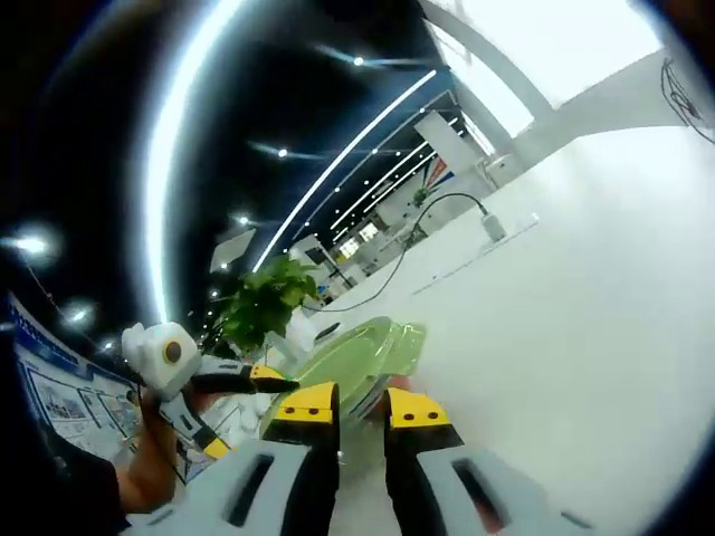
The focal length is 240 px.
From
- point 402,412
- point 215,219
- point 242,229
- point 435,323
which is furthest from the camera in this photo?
point 242,229

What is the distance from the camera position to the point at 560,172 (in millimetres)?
417

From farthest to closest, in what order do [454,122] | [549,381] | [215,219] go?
[454,122] > [215,219] > [549,381]

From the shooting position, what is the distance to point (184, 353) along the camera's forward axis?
186 millimetres

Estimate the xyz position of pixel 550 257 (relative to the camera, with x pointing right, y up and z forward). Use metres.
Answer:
(0.214, 0.020, 0.221)

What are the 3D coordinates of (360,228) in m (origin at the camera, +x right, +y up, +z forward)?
(-0.208, 0.994, 5.042)

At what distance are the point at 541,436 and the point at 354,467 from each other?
0.153 metres

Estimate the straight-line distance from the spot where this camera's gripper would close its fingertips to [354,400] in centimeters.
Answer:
3.2

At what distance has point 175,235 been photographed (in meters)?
2.589

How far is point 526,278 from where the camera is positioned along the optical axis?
9.04 inches

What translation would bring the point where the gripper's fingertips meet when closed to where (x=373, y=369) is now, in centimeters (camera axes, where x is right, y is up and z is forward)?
(-0.9, -0.5, 1.4)

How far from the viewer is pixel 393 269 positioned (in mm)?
940

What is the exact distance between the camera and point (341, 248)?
5.135 m

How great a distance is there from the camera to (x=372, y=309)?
2.022 feet

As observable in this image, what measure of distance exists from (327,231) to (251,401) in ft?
16.352

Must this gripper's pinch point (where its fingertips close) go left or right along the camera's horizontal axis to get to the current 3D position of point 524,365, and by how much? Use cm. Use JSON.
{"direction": "right", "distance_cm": 10.4}

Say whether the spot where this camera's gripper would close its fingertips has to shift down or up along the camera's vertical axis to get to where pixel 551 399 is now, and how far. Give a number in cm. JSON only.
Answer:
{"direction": "down", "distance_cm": 2.2}

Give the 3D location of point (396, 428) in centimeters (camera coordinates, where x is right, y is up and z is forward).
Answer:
(0.9, -5.4, 6.9)

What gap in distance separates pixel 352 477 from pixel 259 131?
327.4 centimetres

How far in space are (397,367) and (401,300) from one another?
0.375 meters

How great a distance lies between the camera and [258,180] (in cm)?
316.6

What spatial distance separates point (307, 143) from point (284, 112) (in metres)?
0.839

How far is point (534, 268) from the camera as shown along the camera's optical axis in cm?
23.2

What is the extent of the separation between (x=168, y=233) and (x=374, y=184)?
4.199 m

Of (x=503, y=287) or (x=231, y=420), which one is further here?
(x=231, y=420)

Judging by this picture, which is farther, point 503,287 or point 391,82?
point 391,82

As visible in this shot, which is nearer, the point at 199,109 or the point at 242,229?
the point at 199,109
